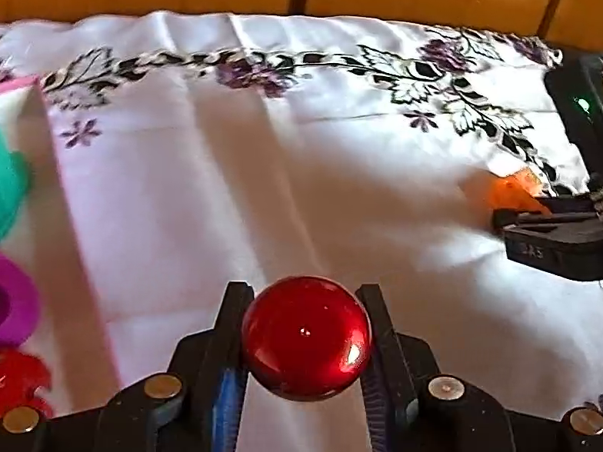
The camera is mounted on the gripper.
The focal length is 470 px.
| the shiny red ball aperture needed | 2.5 centimetres. |
